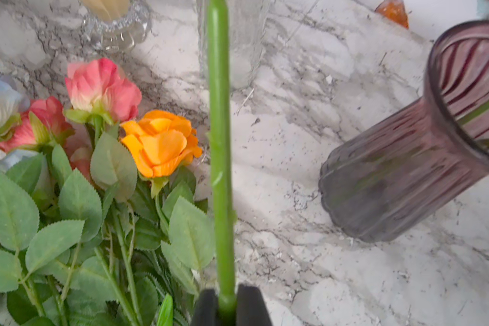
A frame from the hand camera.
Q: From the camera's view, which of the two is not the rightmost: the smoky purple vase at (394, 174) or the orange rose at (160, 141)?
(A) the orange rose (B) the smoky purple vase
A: A
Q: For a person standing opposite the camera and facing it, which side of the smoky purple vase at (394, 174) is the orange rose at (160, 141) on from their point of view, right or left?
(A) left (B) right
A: B
